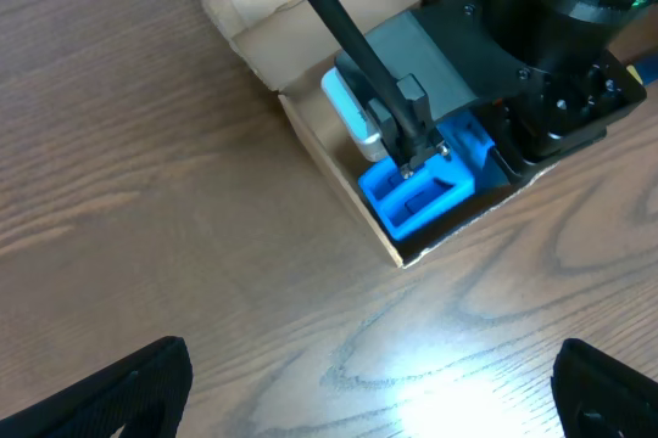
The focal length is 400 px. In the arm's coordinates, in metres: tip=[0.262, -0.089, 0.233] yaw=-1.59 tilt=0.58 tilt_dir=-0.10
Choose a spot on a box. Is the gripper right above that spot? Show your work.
Box: at (288, 55)
Spot straight below the gripper: (351, 294)
Offset right in the image ≈ -0.045 m
Offset up in the image ≈ 0.161 m
Image right, in the arm's axes = (cos(yaw), sin(yaw)) = (cos(-1.59), sin(-1.59)) = (-0.019, -1.000)
Image up, in the arm's axes = (-sin(yaw), cos(yaw)) = (1.000, -0.019)
Move = offset right * image right + offset up * image up = -0.045 * (-0.019, -1.000) + 0.161 * (1.000, -0.019) = (0.162, 0.042) m
New position = tip + move = (0.262, -0.089) + (0.162, 0.042) = (0.424, -0.047) m
Length of the move = sqrt(0.162^2 + 0.042^2) = 0.167 m
Lined up (within 0.02 m)? 0.167 >= 0.02, so no
